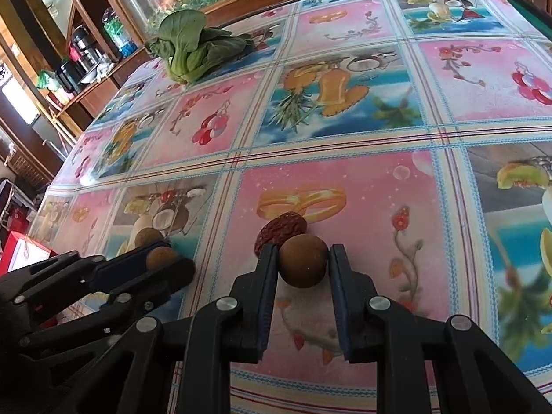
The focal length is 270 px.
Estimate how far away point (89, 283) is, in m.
0.105
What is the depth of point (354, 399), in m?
0.082
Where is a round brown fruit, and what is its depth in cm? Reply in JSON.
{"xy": [304, 252], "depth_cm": 10.9}
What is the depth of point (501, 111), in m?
0.141
